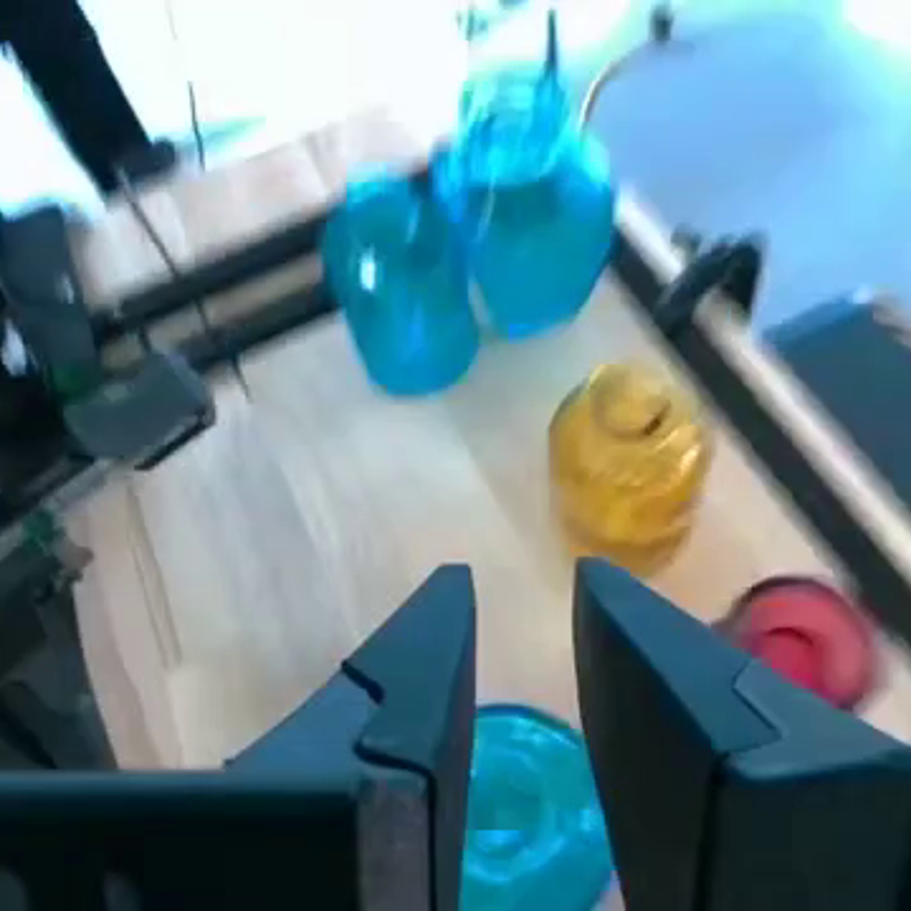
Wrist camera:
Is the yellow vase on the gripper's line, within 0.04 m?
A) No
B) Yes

A

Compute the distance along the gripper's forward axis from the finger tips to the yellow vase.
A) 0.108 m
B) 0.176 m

B

